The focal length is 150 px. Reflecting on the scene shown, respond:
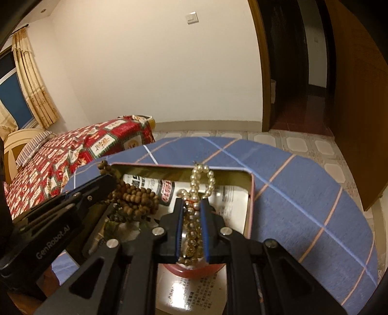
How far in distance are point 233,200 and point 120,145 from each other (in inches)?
14.58

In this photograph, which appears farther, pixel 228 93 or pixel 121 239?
pixel 228 93

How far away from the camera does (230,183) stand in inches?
6.38

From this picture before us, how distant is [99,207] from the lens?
7.05 inches

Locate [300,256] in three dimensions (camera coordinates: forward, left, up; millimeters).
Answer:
(92, -106, -87)

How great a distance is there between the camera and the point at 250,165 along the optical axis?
0.188m

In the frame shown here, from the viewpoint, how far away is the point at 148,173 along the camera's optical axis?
197mm

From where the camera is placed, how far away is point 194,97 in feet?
3.937

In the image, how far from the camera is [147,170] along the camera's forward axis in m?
0.190

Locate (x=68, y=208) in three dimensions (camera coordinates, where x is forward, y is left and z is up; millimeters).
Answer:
(77, 87, -31)

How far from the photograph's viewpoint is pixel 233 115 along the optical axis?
1.221m

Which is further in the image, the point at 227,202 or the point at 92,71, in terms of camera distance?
the point at 92,71

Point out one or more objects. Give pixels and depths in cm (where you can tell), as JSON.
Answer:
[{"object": "blue checked tablecloth", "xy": [303, 184], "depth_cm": 14.1}, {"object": "open metal tin", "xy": [251, 194]}, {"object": "pearl strand", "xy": [202, 174]}]

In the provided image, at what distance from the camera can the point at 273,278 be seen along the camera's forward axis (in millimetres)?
42

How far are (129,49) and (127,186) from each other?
56.28 inches

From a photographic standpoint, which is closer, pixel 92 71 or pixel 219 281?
pixel 219 281

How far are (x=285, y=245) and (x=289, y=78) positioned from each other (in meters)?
2.831

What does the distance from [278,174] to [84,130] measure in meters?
0.861
